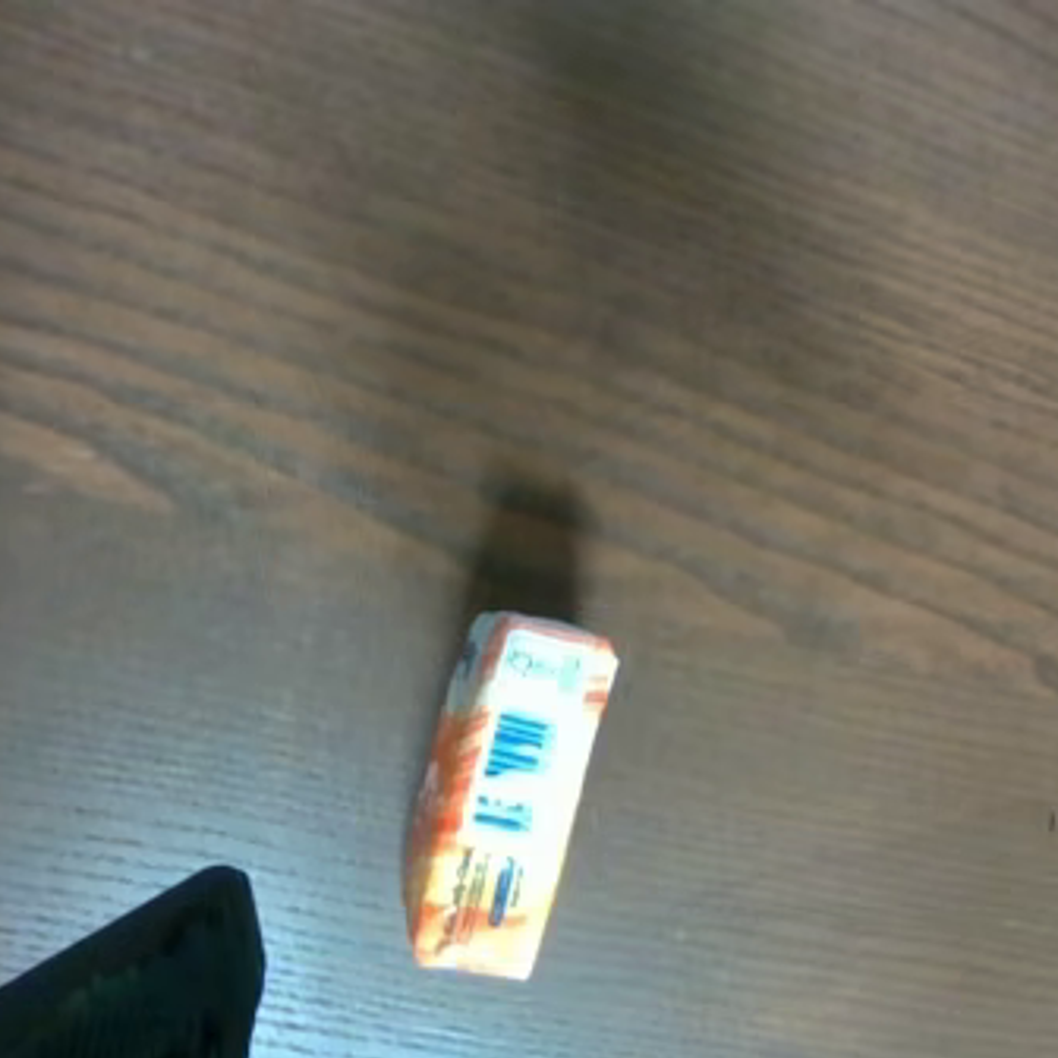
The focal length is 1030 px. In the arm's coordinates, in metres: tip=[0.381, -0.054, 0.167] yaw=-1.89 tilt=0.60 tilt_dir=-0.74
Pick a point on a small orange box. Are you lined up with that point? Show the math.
Small orange box: pixel (536, 672)
Going straight down, the gripper lands at: (501, 774)
Error right in the picture ≈ 0.008 m
Error up in the picture ≈ 0.021 m
Picture right, in the arm's axes = (cos(yaw), sin(yaw)) = (cos(-1.89), sin(-1.89)) = (-0.314, -0.949)
Picture up, in the arm's axes = (-sin(yaw), cos(yaw)) = (0.949, -0.314)
Move = error right × picture right + error up × picture up = 0.008 × (-0.314, -0.949) + 0.021 × (0.949, -0.314) = (0.017, -0.014) m
New position = tip + move = (0.381, -0.054) + (0.017, -0.014) = (0.398, -0.068) m
Distance to move = √(0.017² + (-0.014)²) = 0.022 m
Lined up (within 0.02 m)? 0.022 ≥ 0.02, so no
